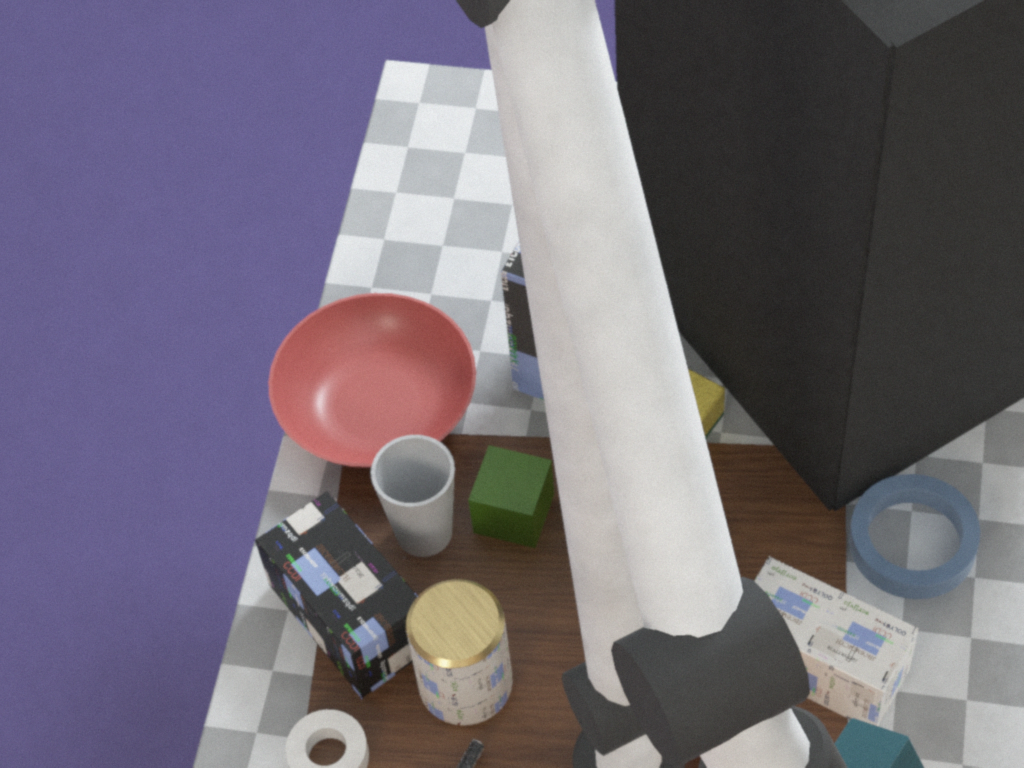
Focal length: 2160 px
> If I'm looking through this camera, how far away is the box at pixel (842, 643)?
1.63 meters
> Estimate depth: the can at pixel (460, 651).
1.60 meters
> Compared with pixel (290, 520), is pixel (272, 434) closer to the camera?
no
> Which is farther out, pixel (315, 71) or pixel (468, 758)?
pixel (315, 71)
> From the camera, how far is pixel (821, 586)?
1.66 meters
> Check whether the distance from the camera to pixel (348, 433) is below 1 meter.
no
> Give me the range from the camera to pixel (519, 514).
1.73 meters
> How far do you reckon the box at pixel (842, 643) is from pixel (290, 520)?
0.44 meters
